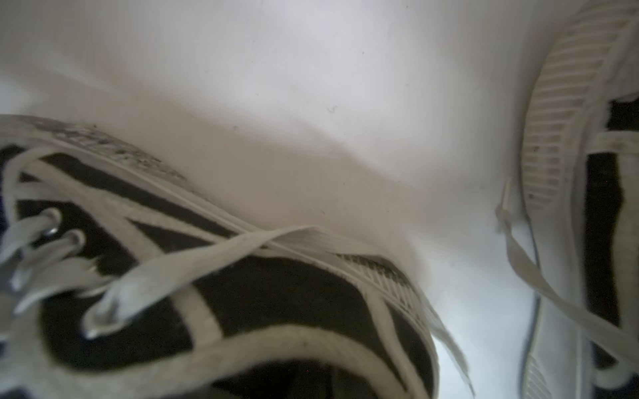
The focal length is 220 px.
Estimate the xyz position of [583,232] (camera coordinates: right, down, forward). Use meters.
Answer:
(0.118, 0.016, 0.101)

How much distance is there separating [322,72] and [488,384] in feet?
0.688

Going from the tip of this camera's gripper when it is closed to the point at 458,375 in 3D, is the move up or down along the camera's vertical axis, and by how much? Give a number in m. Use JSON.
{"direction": "down", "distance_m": 0.060}

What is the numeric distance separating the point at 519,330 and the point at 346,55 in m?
0.187

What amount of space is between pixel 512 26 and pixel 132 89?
19.7 cm

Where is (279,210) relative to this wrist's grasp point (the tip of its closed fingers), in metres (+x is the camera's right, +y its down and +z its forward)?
(-0.026, -0.043, 0.034)

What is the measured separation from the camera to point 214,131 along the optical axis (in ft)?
0.394

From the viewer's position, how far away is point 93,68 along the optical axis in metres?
0.113

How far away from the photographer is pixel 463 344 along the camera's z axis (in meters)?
0.144

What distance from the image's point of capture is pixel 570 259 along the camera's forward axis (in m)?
0.106

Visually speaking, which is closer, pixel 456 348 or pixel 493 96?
pixel 493 96

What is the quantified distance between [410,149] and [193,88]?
12.0 cm

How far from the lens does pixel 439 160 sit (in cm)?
12.4

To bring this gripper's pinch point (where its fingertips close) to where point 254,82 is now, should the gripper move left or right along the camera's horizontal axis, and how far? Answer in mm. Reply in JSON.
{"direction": "left", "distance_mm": 37}

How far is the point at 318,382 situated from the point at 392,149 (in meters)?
0.103

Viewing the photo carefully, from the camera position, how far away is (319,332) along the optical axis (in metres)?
0.081

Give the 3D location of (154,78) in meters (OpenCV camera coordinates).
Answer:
(-0.087, -0.056, 0.115)

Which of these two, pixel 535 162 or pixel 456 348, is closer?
pixel 535 162

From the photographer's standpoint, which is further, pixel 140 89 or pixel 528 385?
pixel 528 385

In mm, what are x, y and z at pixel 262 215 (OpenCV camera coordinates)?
(-35, 11, 129)

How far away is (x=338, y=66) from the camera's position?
11.7cm

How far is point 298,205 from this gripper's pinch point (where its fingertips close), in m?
0.059

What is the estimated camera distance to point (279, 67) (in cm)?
11.6

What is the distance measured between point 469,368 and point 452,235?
0.086 metres

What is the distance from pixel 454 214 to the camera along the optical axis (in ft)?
0.427
